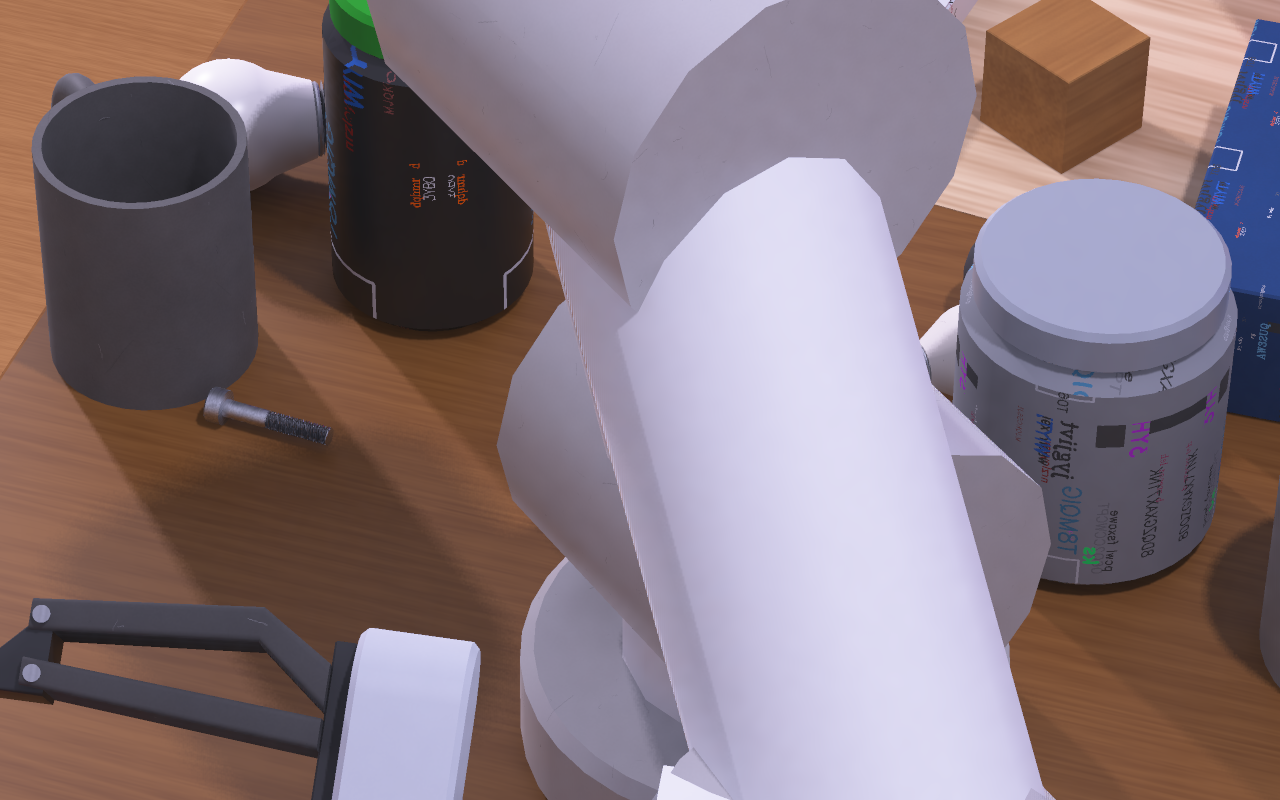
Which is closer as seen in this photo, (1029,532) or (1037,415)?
(1029,532)

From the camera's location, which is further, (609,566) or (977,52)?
(977,52)

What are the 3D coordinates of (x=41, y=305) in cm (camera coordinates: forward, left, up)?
(271.6, 33.9, 5.4)

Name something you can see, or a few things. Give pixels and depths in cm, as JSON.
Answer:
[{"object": "jar", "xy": [1103, 368], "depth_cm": 139.5}, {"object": "mug", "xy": [146, 265], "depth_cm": 147.3}]

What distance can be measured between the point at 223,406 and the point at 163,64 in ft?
4.619

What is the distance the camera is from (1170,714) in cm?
141.4

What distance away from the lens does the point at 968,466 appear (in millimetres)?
1291

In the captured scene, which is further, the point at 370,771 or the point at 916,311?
the point at 916,311

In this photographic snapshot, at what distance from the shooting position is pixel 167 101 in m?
1.510

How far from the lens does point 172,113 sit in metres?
1.513

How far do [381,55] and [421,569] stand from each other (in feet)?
0.519

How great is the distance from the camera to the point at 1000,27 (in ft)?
5.257

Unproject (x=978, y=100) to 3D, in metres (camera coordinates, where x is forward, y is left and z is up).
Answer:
(1.636, -0.116, 0.102)

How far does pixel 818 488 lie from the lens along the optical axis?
1163 millimetres

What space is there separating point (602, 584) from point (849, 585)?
0.624 feet

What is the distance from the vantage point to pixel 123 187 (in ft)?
5.026

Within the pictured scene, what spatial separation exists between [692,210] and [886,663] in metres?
0.120

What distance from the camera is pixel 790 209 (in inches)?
46.23
